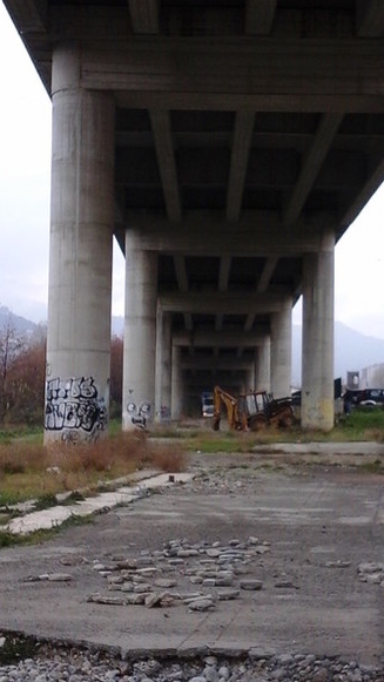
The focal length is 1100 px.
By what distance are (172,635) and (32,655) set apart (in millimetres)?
791

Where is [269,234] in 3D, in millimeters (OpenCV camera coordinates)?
(3546, -4892, 49977)

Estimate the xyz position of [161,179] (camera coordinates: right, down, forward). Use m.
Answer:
(-1.17, -6.22, 41.98)

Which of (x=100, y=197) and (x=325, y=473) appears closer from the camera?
(x=325, y=473)

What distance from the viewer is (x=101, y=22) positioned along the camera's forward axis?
91.2 feet

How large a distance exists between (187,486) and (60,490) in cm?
358

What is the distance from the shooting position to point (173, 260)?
59182mm

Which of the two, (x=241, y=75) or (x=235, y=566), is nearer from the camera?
(x=235, y=566)

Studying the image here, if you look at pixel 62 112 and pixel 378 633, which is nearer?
pixel 378 633

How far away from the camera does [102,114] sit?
1126 inches

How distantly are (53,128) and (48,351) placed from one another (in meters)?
5.82

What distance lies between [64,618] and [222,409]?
49.7 m

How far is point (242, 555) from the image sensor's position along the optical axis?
31.6ft

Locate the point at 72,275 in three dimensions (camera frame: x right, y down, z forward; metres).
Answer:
(-3.05, -1.68, 28.06)

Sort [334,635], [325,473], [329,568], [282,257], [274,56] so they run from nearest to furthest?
[334,635] < [329,568] < [325,473] < [274,56] < [282,257]

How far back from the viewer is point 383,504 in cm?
1572

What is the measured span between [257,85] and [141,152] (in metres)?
14.0

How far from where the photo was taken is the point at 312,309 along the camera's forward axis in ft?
175

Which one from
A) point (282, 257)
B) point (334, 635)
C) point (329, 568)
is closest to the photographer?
point (334, 635)

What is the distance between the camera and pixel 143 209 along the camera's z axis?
165 ft

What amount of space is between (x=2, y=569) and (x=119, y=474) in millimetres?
12292

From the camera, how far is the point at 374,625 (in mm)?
6317

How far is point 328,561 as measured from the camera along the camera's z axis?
9258 millimetres
